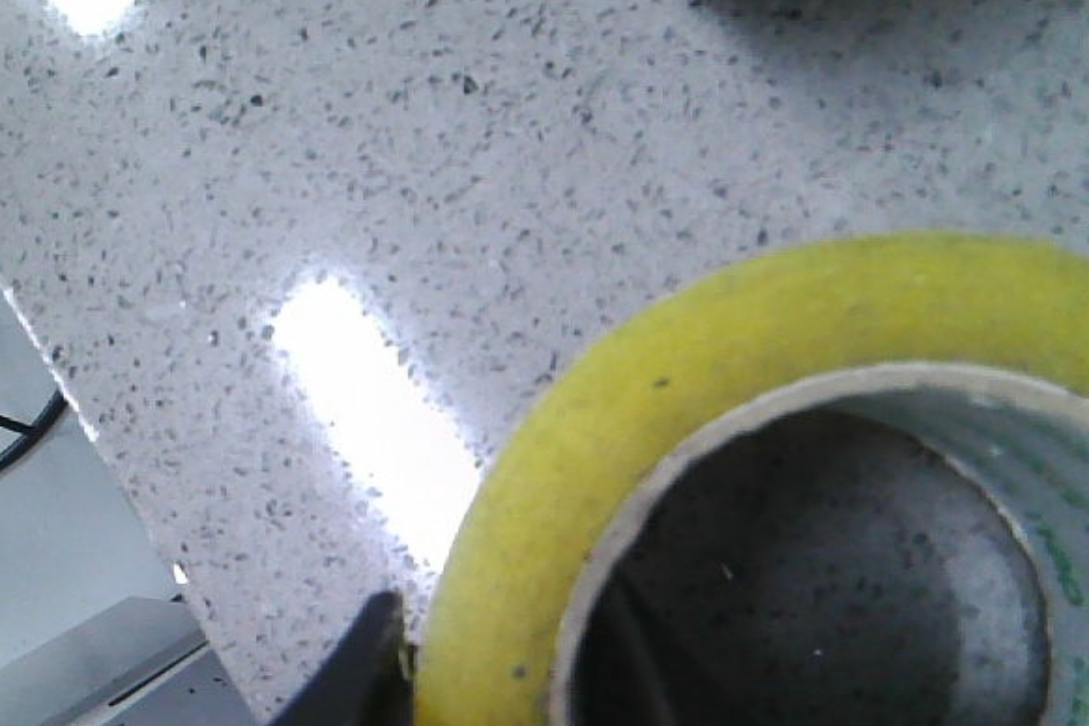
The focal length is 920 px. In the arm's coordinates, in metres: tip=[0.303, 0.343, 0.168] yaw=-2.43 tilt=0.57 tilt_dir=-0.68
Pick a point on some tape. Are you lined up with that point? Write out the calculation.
Tape: at (936, 335)
Going straight down, the gripper lands at: (507, 656)
Gap right in the image ≈ 0.052 m
Gap up in the image ≈ 0.036 m
Image right, in the arm's axes = (cos(yaw), sin(yaw)) = (cos(-2.43), sin(-2.43)) = (-0.757, -0.653)
Image up, in the arm's axes = (-sin(yaw), cos(yaw)) = (0.653, -0.757)
Move = gap right × image right + gap up × image up = 0.052 × (-0.757, -0.653) + 0.036 × (0.653, -0.757) = (-0.016, -0.061) m
New position = tip + move = (0.303, 0.343) + (-0.016, -0.061) = (0.287, 0.282) m
Distance to move = √((-0.016)² + (-0.061)²) = 0.063 m
Lined up (within 0.02 m)? 0.063 ≥ 0.02, so no
